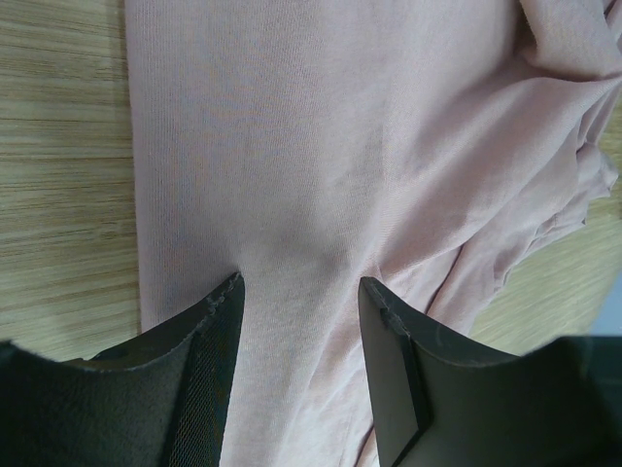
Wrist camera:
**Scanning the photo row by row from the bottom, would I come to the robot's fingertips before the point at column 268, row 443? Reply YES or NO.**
NO.

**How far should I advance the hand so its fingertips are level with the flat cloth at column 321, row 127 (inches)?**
1.5 inches.

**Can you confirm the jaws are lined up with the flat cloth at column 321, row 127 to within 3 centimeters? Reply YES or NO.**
NO.

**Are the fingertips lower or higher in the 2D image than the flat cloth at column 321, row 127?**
Lower.

